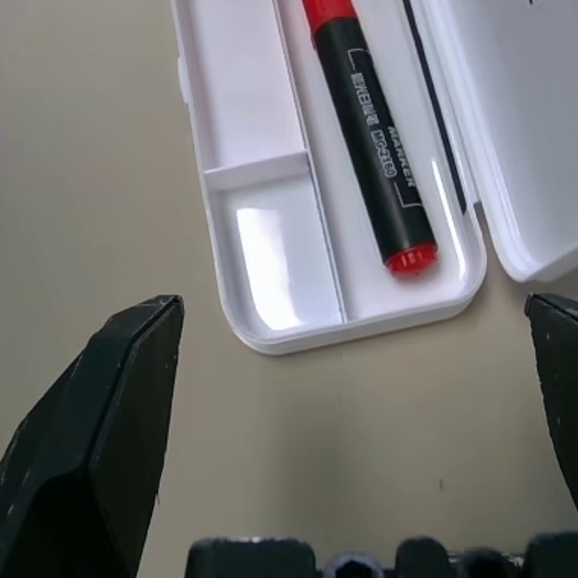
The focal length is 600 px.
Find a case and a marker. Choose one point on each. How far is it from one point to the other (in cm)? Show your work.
Case: pixel (555, 96), depth ≈ 15.6 cm
Marker: pixel (384, 172), depth ≈ 20.0 cm
Gap in the image plane ≈ 4.2 cm
Depth gap = 20.0 − 15.6 = 4.4 cm
Total distance = √(gap in the image plane² + depth gap²) = √(4.2² + 4.4²) = 6.1 cm
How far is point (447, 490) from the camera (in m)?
0.19
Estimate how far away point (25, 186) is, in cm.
22.4
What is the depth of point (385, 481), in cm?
19.0
